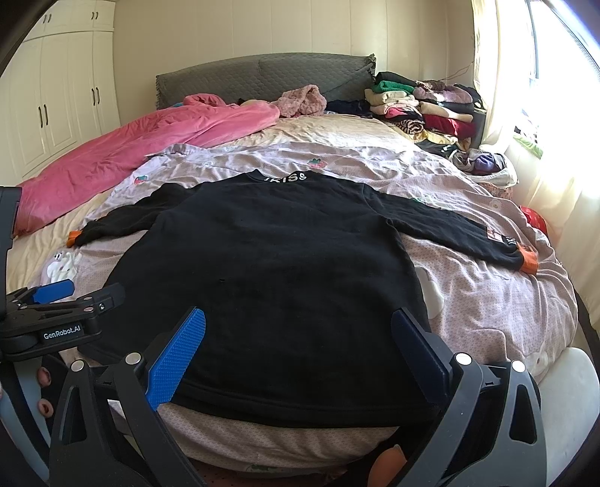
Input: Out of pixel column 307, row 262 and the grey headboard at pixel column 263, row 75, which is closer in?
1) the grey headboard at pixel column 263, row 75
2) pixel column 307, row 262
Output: 2)
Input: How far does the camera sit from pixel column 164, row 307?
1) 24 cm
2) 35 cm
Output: 1)
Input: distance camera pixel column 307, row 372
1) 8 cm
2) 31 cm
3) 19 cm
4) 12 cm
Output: 3)
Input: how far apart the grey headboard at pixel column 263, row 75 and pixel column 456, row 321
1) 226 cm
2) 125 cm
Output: 1)
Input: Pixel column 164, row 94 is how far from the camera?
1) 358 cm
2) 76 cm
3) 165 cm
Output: 3)
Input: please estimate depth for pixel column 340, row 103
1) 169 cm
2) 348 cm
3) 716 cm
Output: 1)
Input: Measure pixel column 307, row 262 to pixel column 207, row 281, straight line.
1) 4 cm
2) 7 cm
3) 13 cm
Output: 3)
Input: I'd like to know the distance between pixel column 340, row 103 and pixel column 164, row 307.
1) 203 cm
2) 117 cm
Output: 1)
